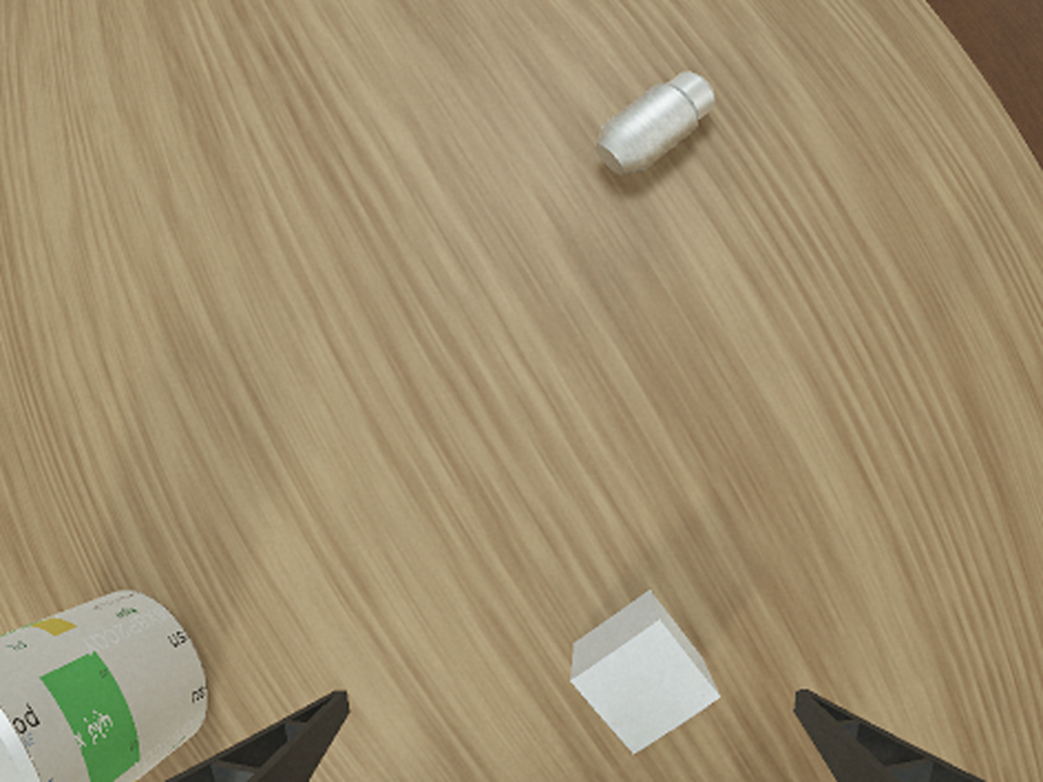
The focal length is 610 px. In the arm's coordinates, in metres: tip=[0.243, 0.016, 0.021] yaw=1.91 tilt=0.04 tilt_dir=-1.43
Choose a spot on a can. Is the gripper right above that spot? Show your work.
Can: at (78, 712)
Spot straight below the gripper: (580, 603)
Gap right in the picture ≈ -0.163 m
Gap up in the picture ≈ -0.027 m
Picture right, in the arm's axes = (cos(yaw), sin(yaw)) = (cos(1.91), sin(1.91)) = (-0.333, 0.943)
Picture up, in the arm's axes = (-sin(yaw), cos(yaw)) = (-0.943, -0.333)
Move = gap right · picture right + gap up · picture up = -0.163 · (-0.333, 0.943) + (-0.027) · (-0.943, -0.333) = (0.080, -0.145) m
Target = tip + move = (0.243, 0.016) + (0.080, -0.145) = (0.323, -0.129) m
Distance to move = √(0.080² + (-0.145)²) = 0.166 m
Lined up (within 0.02 m)? 0.166 ≥ 0.02, so no
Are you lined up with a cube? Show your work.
Cube: at (641, 672)
Spot straight below the gripper: (580, 603)
Gap right in the picture ≈ 0.020 m
Gap up in the picture ≈ -0.012 m
Picture right, in the arm's axes = (cos(yaw), sin(yaw)) = (cos(1.91), sin(1.91)) = (-0.333, 0.943)
Picture up, in the arm's axes = (-sin(yaw), cos(yaw)) = (-0.943, -0.333)
Move = gap right · picture right + gap up · picture up = 0.020 · (-0.333, 0.943) + (-0.012) · (-0.943, -0.333) = (0.005, 0.023) m
Target = tip + move = (0.243, 0.016) + (0.005, 0.023) = (0.248, 0.039) m
Distance to move = √(0.005² + 0.023²) = 0.024 m
Lined up (within 0.02 m)? 0.024 ≥ 0.02, so no
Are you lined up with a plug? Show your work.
Plug: at (655, 122)
Spot straight below the gripper: (580, 603)
Gap right in the picture ≈ 0.024 m
Gap up in the picture ≈ 0.165 m
Picture right, in the arm's axes = (cos(yaw), sin(yaw)) = (cos(1.91), sin(1.91)) = (-0.333, 0.943)
Picture up, in the arm's axes = (-sin(yaw), cos(yaw)) = (-0.943, -0.333)
Move = gap right · picture right + gap up · picture up = 0.024 · (-0.333, 0.943) + 0.165 · (-0.943, -0.333) = (-0.164, -0.032) m
Target = tip + move = (0.243, 0.016) + (-0.164, -0.032) = (0.079, -0.016) m
Distance to move = √((-0.164)² + (-0.032)²) = 0.167 m
Lined up (within 0.02 m)? 0.167 ≥ 0.02, so no
